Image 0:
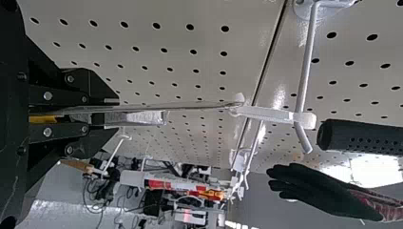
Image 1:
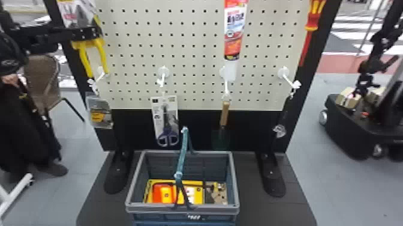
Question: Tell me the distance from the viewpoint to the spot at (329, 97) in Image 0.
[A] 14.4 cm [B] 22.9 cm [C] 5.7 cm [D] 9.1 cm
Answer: [B]

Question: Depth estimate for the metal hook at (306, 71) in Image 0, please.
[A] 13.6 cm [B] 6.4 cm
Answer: [A]

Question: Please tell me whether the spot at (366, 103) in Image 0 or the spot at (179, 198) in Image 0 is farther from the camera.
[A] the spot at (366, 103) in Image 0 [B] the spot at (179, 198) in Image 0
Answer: [B]

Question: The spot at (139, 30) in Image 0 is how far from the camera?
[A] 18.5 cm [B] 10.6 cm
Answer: [A]

